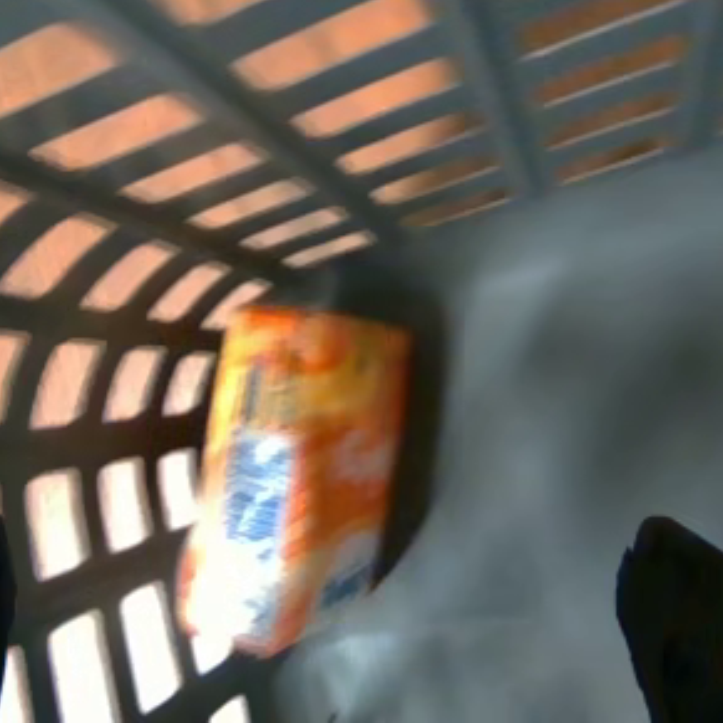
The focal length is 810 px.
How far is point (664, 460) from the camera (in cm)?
19.7
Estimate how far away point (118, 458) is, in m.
0.195
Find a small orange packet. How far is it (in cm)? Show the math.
Location: (309, 396)
Edge pixels: (262, 654), (325, 315)
Apparent size = √((325 − 262)² + (654 − 315)²) = 345 px
Real size ≈ 7.6 cm
Depth = focal length × real size / apparent size = 810 × 7.6 / 345 = 17.8 cm
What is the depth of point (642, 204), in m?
0.204
